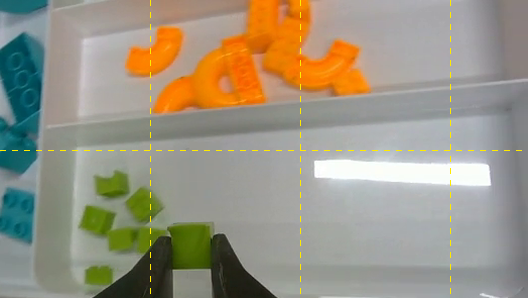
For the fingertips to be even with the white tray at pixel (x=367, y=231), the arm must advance 1.6 in.
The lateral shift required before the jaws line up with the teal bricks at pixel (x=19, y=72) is 4.9 in to the left.
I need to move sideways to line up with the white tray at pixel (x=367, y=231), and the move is 3.6 in to the right.
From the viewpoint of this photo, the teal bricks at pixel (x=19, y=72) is 10.9 in away.
